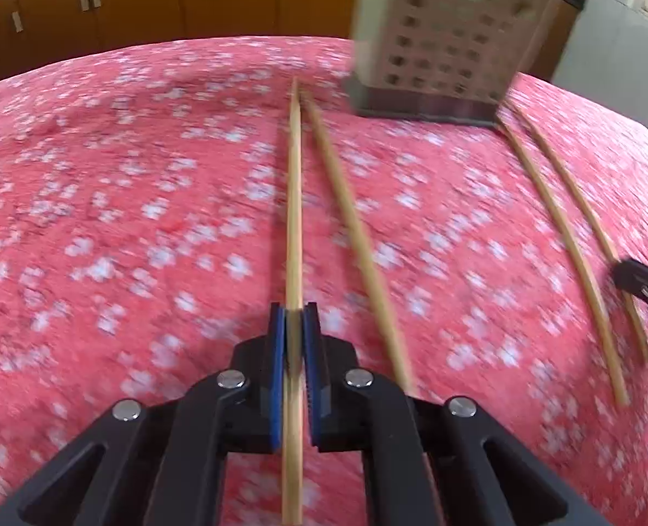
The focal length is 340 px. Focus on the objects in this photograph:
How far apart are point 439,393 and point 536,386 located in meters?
0.054

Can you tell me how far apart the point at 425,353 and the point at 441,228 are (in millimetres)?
67

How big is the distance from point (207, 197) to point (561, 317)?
199mm

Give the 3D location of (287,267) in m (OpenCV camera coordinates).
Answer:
(-0.015, 0.002, 0.140)

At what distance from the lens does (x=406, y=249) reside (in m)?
0.157

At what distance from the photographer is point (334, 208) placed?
0.165 meters

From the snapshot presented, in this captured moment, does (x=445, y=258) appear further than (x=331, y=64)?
No

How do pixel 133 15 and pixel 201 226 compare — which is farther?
pixel 133 15

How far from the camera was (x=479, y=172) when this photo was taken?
0.199 meters

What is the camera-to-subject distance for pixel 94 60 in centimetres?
23.1

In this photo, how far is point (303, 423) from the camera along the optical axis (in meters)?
0.112

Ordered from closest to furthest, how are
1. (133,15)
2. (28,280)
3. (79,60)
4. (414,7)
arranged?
(28,280) < (414,7) < (79,60) < (133,15)

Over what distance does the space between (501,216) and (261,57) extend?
0.228 m

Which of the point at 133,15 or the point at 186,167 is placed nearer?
the point at 186,167

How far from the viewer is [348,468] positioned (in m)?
0.104

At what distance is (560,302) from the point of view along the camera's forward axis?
0.504 feet

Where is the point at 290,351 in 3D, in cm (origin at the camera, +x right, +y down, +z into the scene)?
(-1.2, 3.2, 11.8)

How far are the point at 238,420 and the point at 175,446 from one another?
0.69 inches

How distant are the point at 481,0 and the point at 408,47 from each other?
6.1 cm

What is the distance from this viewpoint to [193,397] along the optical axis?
0.232ft

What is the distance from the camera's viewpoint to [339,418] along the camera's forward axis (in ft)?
0.243

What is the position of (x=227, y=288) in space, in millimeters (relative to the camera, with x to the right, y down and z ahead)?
(-40, 11, 135)

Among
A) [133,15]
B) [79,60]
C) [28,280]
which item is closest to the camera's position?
[28,280]
